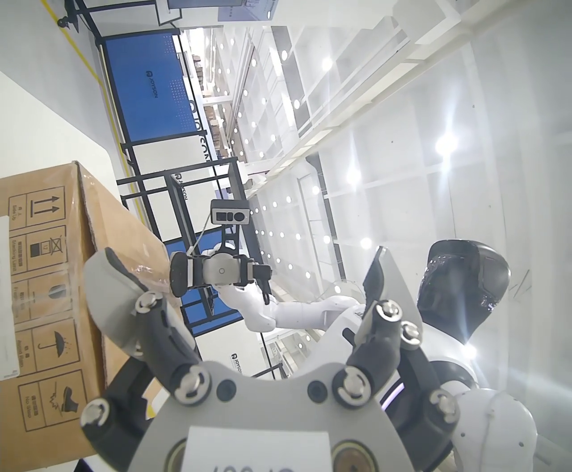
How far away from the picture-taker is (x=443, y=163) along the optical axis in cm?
376.5

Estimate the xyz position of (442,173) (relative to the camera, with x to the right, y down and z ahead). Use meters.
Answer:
(3.101, -1.217, 3.800)

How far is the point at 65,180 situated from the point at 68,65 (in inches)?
106.86

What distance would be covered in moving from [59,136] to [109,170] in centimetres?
25.7

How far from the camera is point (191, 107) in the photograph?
295.2 centimetres

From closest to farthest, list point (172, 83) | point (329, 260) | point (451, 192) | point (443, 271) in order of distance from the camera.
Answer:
point (443, 271)
point (172, 83)
point (451, 192)
point (329, 260)

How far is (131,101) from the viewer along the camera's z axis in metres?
2.702

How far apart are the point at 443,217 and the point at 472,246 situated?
173.71 inches

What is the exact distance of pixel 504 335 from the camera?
2997 mm

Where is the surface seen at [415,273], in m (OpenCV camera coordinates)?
(2.973, 0.711, 4.403)

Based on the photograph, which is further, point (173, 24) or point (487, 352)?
point (487, 352)

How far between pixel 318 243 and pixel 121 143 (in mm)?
4734

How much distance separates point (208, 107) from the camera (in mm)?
4793

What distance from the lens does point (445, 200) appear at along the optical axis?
3842 millimetres

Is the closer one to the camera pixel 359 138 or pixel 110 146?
pixel 110 146

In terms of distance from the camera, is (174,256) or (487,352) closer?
(174,256)

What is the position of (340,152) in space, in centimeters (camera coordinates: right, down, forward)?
(159.5, -206.9, 503.9)

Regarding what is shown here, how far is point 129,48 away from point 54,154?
3577mm

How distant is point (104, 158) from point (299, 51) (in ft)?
16.648

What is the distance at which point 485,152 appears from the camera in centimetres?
330.8

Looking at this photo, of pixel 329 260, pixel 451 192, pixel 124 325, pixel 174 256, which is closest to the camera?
pixel 124 325

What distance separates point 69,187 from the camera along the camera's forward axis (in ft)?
0.586

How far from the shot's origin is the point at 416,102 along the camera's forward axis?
152.68 inches
